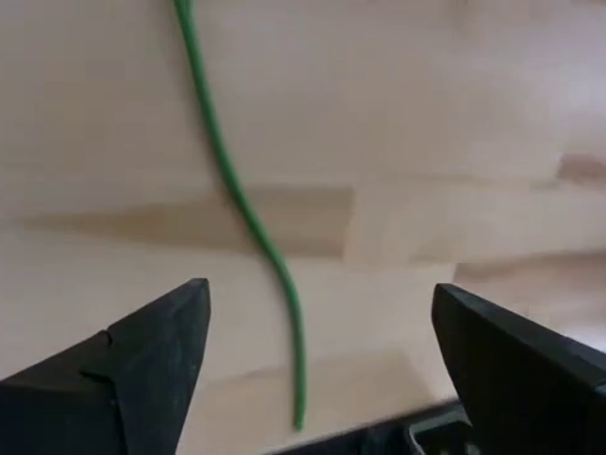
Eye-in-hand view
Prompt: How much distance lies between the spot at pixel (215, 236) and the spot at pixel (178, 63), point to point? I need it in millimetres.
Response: In the real scene, the spot at pixel (215, 236) and the spot at pixel (178, 63) are separated by 58 millimetres, point to point.

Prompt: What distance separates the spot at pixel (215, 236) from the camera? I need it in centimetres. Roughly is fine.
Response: From the viewpoint of this photo, the spot at pixel (215, 236) is 15 centimetres away.

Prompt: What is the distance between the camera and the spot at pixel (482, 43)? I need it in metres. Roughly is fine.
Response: The spot at pixel (482, 43) sits 0.17 metres from the camera.

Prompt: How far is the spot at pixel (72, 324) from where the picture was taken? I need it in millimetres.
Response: Seen from the camera, the spot at pixel (72, 324) lies at a depth of 134 millimetres.

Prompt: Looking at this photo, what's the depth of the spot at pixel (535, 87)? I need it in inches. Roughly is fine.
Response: The distance from the camera to the spot at pixel (535, 87) is 8 inches.

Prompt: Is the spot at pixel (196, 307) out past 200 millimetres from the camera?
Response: no

